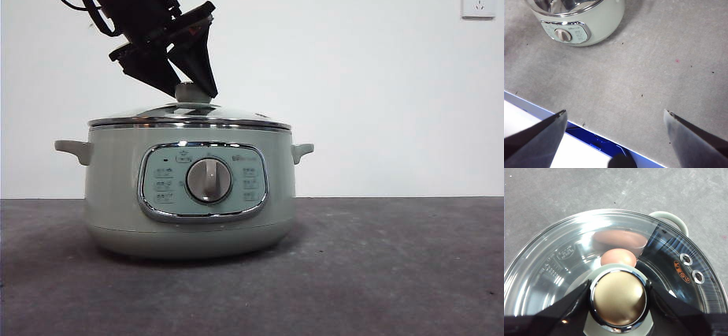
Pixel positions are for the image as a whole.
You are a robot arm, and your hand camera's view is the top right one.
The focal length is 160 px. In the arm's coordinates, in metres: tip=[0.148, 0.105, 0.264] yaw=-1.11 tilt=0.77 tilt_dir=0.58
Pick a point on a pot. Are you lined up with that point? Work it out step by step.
Pot: at (598, 25)
Going straight down, the gripper lands at: (629, 136)
Gap right in the picture ≈ -0.068 m
Gap up in the picture ≈ 0.249 m
Picture right, in the arm's axes = (cos(yaw), sin(yaw)) = (cos(-1.11), sin(-1.11)) = (0.445, -0.896)
Picture up, in the arm's axes = (-sin(yaw), cos(yaw)) = (0.896, 0.445)
Move = gap right * picture right + gap up * picture up = -0.068 * (0.445, -0.896) + 0.249 * (0.896, 0.445) = (0.193, 0.172) m
New position = tip + move = (0.148, 0.105) + (0.193, 0.172) = (0.341, 0.277) m
Length of the move = sqrt(0.193^2 + 0.172^2) = 0.259 m
Lined up (within 0.02 m)? 0.259 >= 0.02, so no
